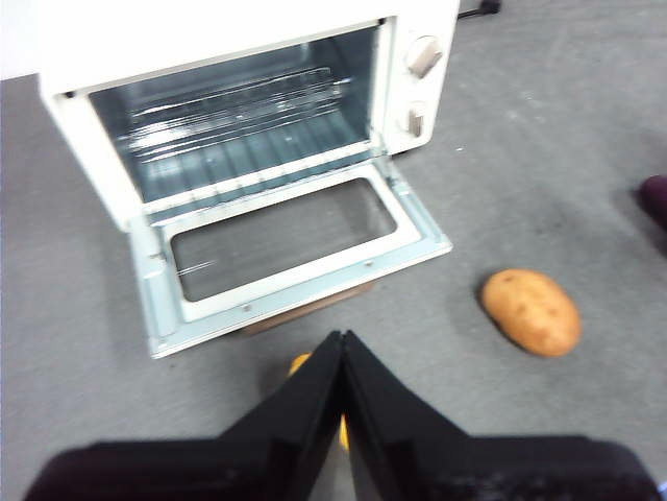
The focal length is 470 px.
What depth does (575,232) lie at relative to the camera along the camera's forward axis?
538 mm

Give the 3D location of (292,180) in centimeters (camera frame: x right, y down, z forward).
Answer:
(-5.5, -7.9, 52.7)

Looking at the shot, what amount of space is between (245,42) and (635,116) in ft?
1.800

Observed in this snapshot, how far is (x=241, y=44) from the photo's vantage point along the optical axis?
15.08 inches

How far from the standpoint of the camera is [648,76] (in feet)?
2.301

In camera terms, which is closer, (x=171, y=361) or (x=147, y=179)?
(x=171, y=361)

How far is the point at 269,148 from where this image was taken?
563mm

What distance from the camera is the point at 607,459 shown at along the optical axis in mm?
53

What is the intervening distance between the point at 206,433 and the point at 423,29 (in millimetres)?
413

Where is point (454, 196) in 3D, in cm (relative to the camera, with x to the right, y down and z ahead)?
(13.6, -6.5, 56.7)

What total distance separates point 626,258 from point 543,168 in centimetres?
14.6

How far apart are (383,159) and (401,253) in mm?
132

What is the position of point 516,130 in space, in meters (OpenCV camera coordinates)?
(0.233, -0.160, 0.633)

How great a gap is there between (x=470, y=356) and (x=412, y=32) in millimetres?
308

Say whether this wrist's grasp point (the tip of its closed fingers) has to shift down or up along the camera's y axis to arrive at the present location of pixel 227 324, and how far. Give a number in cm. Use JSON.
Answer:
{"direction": "down", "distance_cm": 3.4}

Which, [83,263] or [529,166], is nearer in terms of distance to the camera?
[83,263]

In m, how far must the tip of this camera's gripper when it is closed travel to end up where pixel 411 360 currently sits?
0.341

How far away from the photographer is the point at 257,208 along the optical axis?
0.512 m

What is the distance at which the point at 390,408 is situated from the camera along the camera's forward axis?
0.286 ft

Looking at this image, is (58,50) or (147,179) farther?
(147,179)

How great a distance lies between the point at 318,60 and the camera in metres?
0.633

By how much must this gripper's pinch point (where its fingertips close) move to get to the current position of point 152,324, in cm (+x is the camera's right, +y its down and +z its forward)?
(-16.6, 3.4, 29.1)

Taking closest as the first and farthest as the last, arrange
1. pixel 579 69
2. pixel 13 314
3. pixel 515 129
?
1. pixel 13 314
2. pixel 515 129
3. pixel 579 69

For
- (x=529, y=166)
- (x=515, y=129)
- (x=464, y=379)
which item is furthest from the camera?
(x=515, y=129)

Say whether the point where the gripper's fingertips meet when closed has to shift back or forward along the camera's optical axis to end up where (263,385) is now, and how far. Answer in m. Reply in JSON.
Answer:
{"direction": "forward", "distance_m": 0.313}

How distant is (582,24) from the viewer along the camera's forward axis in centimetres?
77.8

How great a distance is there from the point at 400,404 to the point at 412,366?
371 millimetres
